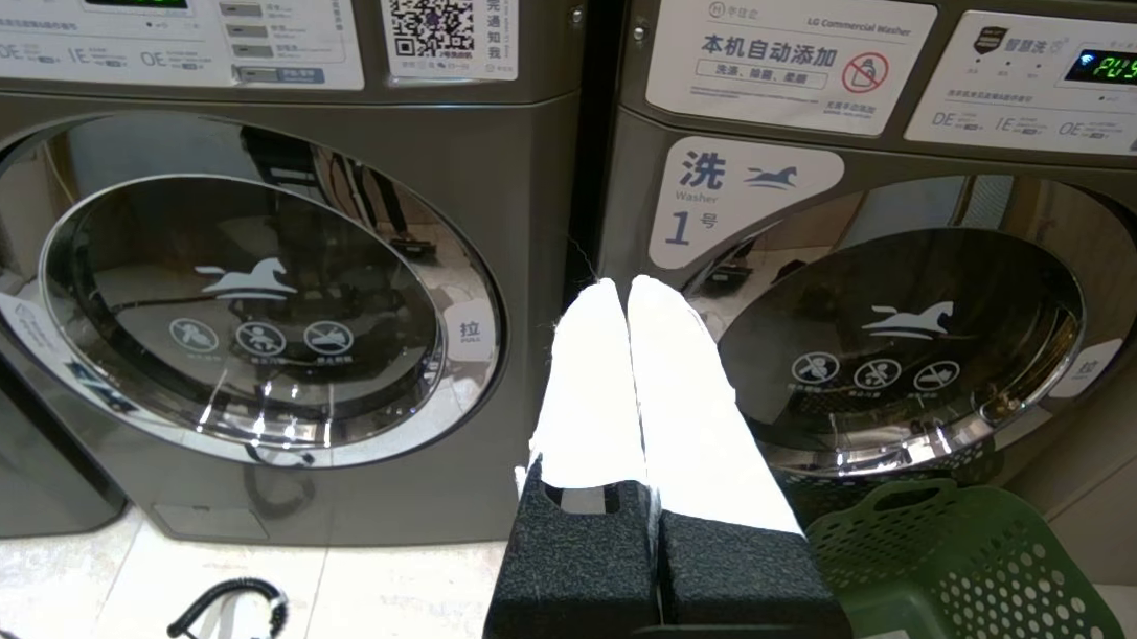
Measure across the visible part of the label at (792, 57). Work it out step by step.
Real size ≈ 19.1 cm
Edge pixels: (654, 38), (908, 73)
Apparent size = √((908 - 654)² + (73 - 38)²) = 256 px
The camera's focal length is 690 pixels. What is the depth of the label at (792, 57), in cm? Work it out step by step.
Depth = focal length · real size / apparent size = 690 · 19.1 / 256 = 51.5 cm
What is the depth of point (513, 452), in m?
0.98
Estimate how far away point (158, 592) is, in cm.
110.9
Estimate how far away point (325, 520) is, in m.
1.09
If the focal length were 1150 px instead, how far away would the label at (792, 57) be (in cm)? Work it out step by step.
Depth = focal length · real size / apparent size = 1150 · 19.1 / 256 = 85.8 cm
